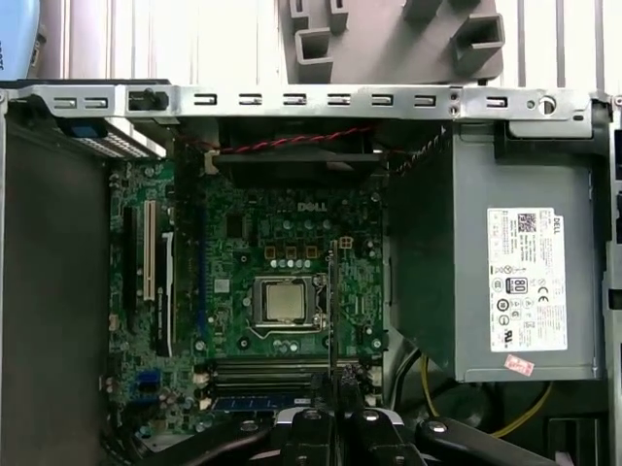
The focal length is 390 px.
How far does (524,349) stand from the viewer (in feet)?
0.68

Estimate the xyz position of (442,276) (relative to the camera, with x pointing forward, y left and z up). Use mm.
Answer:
(225, -78, -22)

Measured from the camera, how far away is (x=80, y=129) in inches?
8.44

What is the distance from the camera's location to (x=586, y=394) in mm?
227

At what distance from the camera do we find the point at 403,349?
358 mm

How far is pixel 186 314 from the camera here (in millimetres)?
295

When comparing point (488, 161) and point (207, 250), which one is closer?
point (488, 161)

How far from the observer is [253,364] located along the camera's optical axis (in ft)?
1.12

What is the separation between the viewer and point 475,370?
206mm

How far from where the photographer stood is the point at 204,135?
224 mm

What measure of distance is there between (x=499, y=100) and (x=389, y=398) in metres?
0.27

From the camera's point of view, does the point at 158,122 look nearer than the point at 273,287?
Yes

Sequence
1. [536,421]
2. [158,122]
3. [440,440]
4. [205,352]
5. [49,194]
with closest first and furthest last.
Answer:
[440,440] → [158,122] → [49,194] → [536,421] → [205,352]

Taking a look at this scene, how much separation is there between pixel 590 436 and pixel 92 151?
39.0 centimetres

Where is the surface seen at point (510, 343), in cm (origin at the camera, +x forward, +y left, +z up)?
(20.7, -10.9, -5.7)

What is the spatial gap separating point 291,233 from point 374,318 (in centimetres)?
10.8

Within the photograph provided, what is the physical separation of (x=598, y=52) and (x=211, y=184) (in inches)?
15.55
